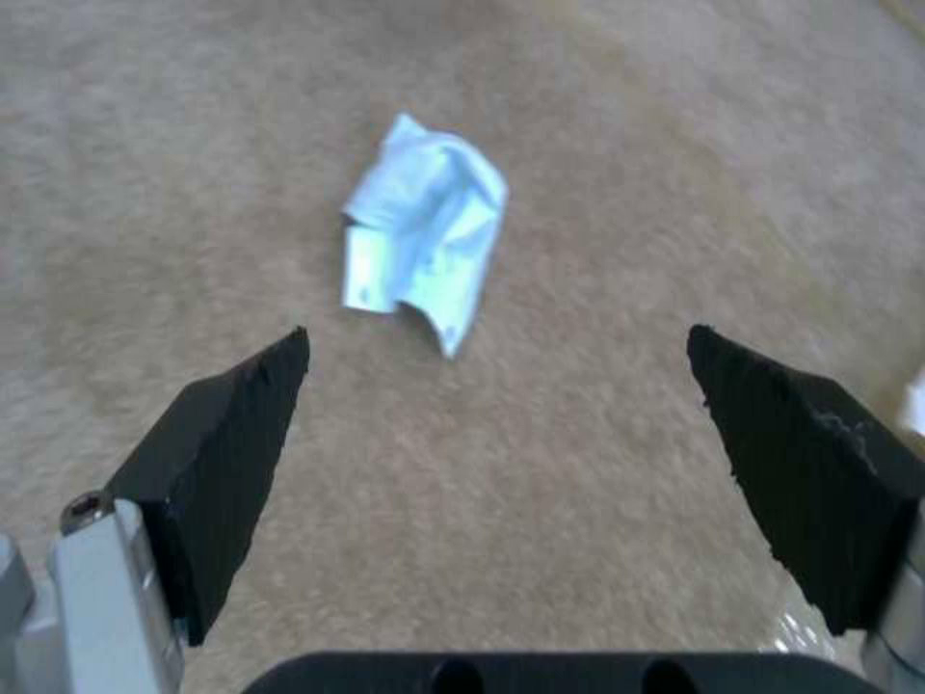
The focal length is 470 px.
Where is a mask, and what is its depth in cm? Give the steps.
Pixel: (425, 231)
Edges: (351, 196), (488, 265)
Size in the image = √((488 - 351)² + (265 - 196)²) = 153 px
Physical size ≈ 8.6 cm
Distance from the camera = focal length · physical size / size in the image = 470 · 8.6 / 153 = 26.4 cm
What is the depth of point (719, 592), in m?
0.241
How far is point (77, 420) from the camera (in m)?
0.194
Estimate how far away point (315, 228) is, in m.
0.269
